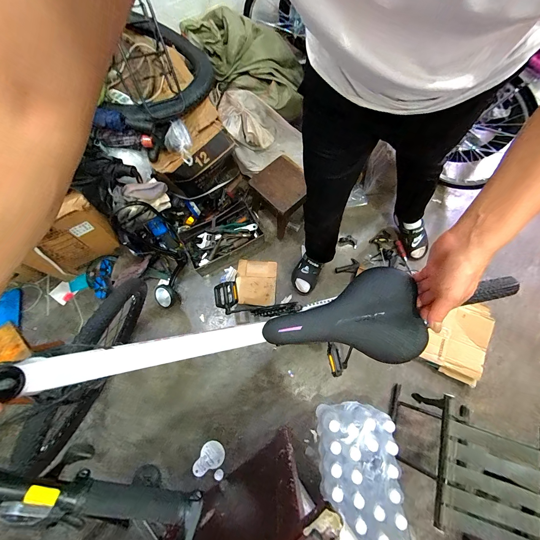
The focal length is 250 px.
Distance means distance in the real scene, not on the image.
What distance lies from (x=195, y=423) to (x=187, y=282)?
1.987ft

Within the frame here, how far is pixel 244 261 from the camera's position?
126.6 cm

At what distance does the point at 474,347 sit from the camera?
107.1cm

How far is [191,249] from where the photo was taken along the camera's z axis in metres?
1.21

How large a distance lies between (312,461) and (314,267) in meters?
0.78

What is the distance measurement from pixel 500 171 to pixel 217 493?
48.48 inches

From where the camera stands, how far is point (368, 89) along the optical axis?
0.41m

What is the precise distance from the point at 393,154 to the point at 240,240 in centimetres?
79.7

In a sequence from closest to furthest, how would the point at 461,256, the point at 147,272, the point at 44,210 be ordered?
the point at 44,210 → the point at 461,256 → the point at 147,272

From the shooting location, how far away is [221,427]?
104.0cm

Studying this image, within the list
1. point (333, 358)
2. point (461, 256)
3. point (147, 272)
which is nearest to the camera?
point (461, 256)

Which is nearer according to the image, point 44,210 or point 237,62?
point 44,210

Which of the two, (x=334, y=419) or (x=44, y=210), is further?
(x=334, y=419)

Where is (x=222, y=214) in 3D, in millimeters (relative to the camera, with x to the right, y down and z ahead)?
(-238, -278, 1268)

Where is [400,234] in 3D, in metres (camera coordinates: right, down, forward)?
(0.648, -0.179, 1.264)

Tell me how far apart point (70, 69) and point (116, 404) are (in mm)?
1249

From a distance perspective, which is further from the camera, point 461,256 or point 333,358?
point 333,358

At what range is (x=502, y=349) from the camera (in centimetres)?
112.3

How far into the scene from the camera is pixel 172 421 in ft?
3.40

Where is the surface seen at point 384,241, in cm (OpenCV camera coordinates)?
(57.9, -14.5, 128.4)

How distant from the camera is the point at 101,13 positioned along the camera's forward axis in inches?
7.13

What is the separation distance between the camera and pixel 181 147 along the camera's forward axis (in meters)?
1.00

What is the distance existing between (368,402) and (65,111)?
3.998ft
